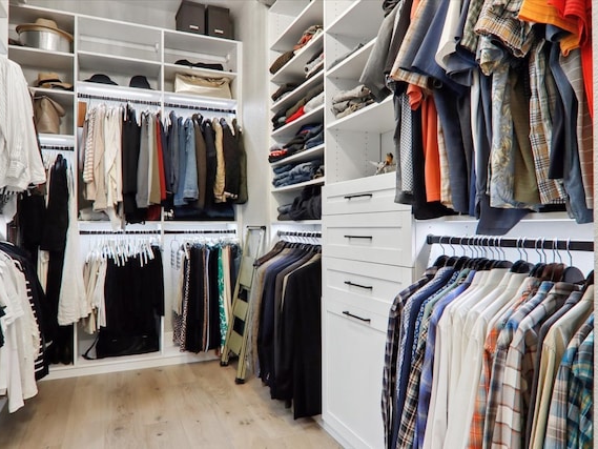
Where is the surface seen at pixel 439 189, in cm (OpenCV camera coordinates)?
(42, -10, 132)

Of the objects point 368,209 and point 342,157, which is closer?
point 368,209

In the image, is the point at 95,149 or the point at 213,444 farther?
the point at 95,149

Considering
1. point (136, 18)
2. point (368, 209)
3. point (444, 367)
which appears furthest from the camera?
point (136, 18)

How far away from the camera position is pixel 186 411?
8.34ft

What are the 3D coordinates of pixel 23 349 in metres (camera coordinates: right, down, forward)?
(-1.32, 0.60, 2.16)

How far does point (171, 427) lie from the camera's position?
7.72 ft

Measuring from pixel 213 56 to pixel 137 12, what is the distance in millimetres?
691

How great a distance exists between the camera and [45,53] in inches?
122

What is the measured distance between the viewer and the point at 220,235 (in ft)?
12.4

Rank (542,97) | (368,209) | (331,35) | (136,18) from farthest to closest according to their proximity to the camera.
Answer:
(136,18) → (331,35) → (368,209) → (542,97)

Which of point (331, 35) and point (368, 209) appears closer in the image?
point (368, 209)

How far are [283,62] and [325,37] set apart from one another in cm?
65

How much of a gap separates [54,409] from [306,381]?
4.95 feet

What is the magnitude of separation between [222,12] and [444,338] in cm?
338

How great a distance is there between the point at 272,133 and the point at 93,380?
2108 millimetres

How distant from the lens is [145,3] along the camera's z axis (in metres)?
3.69

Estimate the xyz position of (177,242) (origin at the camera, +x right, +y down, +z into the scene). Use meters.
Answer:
(-1.01, 0.15, 3.70)

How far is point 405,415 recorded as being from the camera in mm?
1301

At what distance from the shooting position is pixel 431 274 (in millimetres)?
1477

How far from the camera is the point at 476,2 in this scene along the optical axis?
40.8 inches

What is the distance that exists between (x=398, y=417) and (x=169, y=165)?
250 cm

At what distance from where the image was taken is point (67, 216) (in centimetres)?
303
